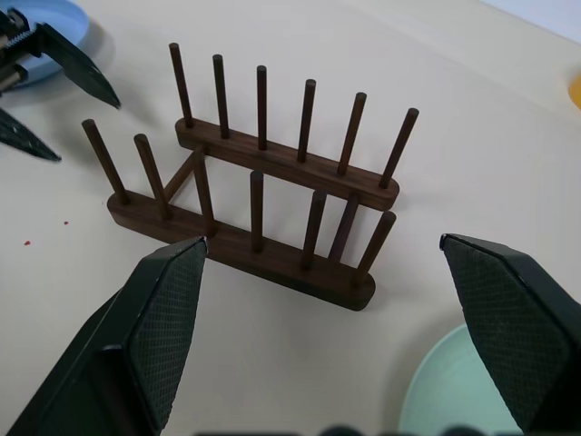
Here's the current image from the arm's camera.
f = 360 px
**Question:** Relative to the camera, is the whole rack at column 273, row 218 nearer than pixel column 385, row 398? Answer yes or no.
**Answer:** no

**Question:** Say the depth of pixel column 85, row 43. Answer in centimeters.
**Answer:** Maybe 39.5 cm.

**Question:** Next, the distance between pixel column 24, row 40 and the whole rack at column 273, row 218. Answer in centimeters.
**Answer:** Somewhere around 23.4 cm.

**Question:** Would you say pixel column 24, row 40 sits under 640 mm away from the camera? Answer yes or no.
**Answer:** yes

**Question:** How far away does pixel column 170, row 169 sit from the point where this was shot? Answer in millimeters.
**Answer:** Maybe 304 mm.

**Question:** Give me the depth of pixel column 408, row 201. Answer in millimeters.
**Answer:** About 306 mm.

